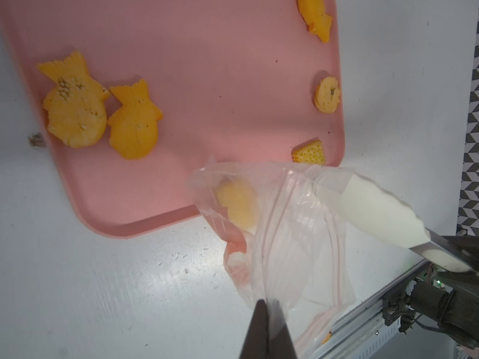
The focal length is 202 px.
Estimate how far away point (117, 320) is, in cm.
19.8
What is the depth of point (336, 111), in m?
0.294
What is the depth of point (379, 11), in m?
0.313
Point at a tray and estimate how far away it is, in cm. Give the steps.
Position in the image: (202, 76)
Edges: (37, 117), (343, 117)
Size in the image = 343 − 37 = 306 px
Real size ≈ 32.4 cm
Distance from the camera = focal length × real size ÷ size in the image = 202 × 32.4 ÷ 306 = 21.4 cm
